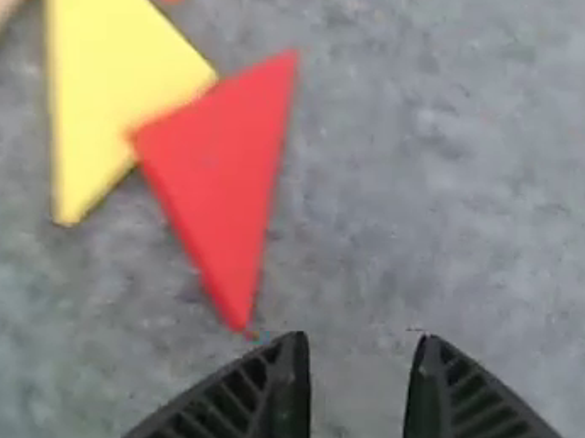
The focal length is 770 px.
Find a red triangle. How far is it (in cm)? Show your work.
Location: (219, 175)
Endpoints: (144, 170), (274, 193)
Size in pixels = √((274 - 144)² + (193 - 170)²) = 132 px
Real size ≈ 4.3 cm
Distance from the camera = focal length × real size / size in pixels = 770 × 4.3 / 132 = 25.1 cm
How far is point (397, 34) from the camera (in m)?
0.30
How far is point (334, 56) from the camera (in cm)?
28.1
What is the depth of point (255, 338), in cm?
24.6
